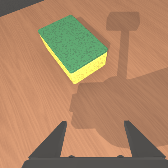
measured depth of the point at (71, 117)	172 millimeters
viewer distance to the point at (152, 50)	214 millimeters
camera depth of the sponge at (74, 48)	177 millimeters
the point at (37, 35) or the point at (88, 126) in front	the point at (88, 126)
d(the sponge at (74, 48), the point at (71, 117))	103 millimeters
